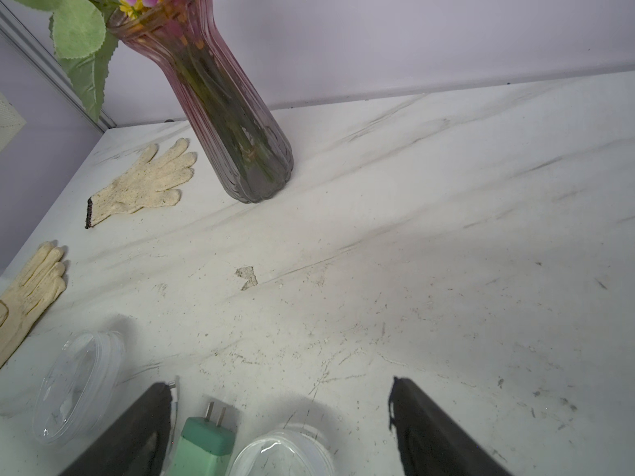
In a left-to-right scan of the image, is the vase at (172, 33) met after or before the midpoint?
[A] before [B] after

A

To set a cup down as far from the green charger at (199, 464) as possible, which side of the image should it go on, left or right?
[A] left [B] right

B

